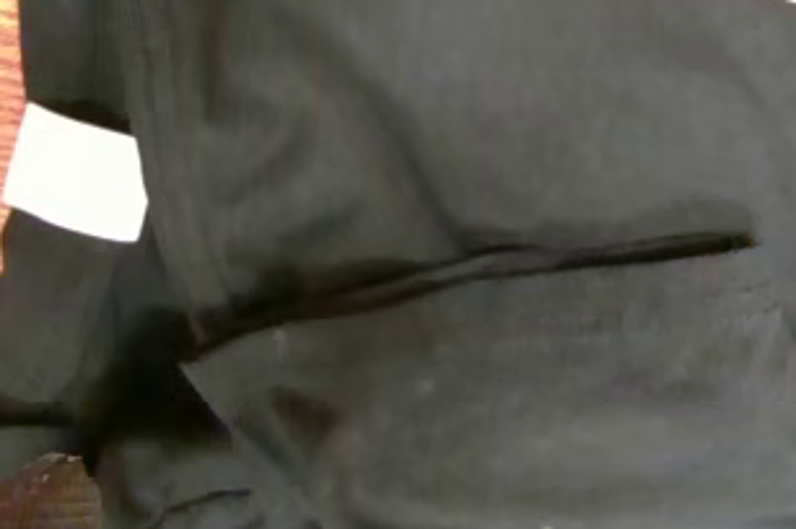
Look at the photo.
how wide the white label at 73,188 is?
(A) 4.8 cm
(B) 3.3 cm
(B)
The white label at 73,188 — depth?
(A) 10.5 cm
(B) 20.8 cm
(B)
